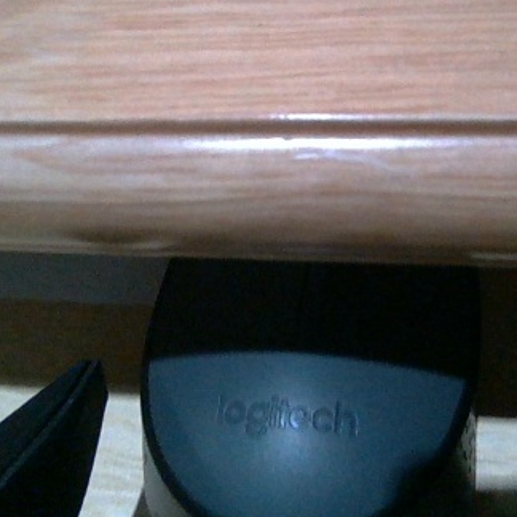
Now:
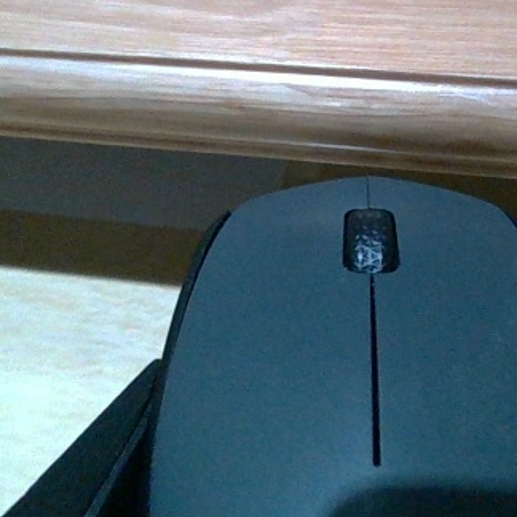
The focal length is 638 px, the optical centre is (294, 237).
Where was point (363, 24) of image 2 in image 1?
[167, 27]
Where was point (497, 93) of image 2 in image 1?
[401, 148]
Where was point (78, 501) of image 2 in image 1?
on the gripper
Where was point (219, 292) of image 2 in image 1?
moved
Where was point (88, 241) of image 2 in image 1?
out of view
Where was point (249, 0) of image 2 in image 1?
out of view
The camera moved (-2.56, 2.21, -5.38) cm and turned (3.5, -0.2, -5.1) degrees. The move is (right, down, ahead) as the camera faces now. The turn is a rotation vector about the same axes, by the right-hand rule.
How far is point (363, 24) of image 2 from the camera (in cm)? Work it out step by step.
In image 1: (167, 27)
Lens distortion: small
Corrected for the turn = (167, 27) rotated by (-3.5, 0.2, 5.1) degrees = (189, 59)
Disparity in x = 189 - 363 = -174 px
Pixels from centre = 189 - 294 = -105 px
Depth = (focal length · move right - pixels from centre · move ahead) / disparity = (638 · (-2.56) - (-105) · (-5.38)) / (-174) = (-1633.28 - 564.9) / (-174) = -2198.18 / (-174) = 12.6 cm
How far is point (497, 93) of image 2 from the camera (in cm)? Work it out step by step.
In image 1: (401, 148)
Lens distortion: small
Corrected for the turn = (401, 148) rotated by (-3.5, 0.2, 5.1) degrees = (408, 197)
Disparity in y = 197 - 93 = 104 px
Pixels from centre = 197 - 237 = -40 px
Depth = (focal length · move down - pixels from centre · move ahead) / disparity = (638 · 2.21 - (-40) · (-5.38)) / 104 = (1409.98 - 215.2) / 104 = 1194.78 / 104 = 11.5 cm
